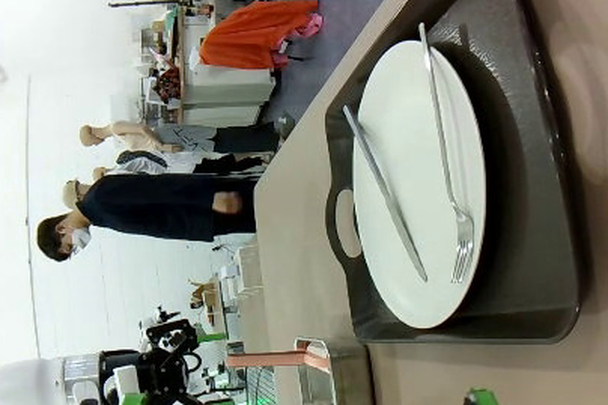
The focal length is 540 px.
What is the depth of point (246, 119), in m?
4.623
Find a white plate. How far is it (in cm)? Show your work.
Location: (396, 115)
Opposite edges: (414, 41), (425, 326)
Apparent size = √((425 − 414)² + (326 − 41)²) = 285 px
Physical size ≈ 25.5 cm
Distance = focal length × physical size ÷ apparent size = 540 × 25.5 ÷ 285 = 48.3 cm
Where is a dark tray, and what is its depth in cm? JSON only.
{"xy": [522, 297], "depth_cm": 37.6}
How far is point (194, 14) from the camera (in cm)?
383.5
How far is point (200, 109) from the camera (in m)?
4.275
